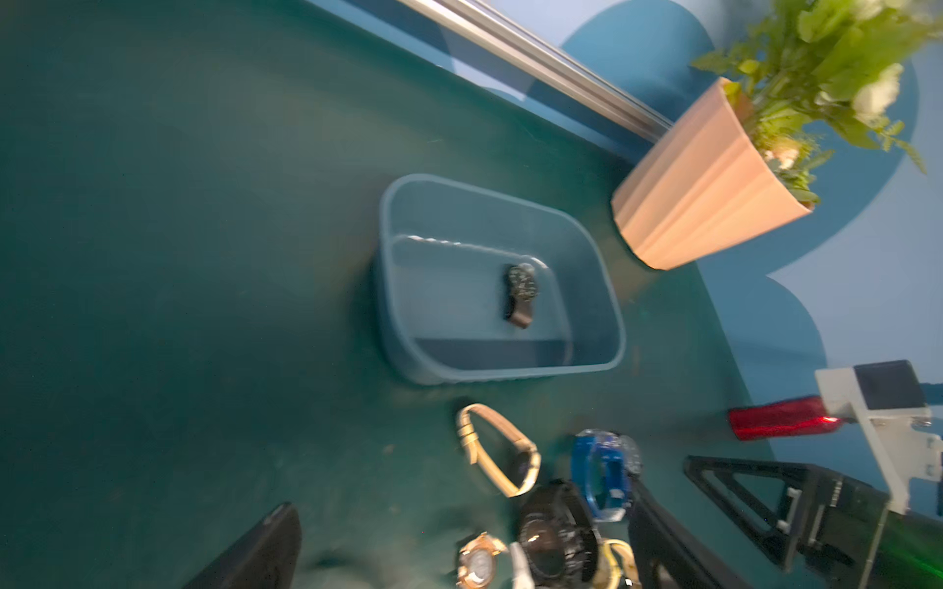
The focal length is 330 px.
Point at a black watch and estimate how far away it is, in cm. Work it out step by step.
Position in the image: (520, 296)
Opposite edges: (522, 263), (522, 328)
Size in the image = 328 - 263 = 65 px
True size: about 7.2 cm
Distance from the camera = focal length * true size / size in the image = 330 * 7.2 / 65 = 36.6 cm
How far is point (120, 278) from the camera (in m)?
0.202
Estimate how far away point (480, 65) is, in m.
0.450
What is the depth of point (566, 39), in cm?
45.4
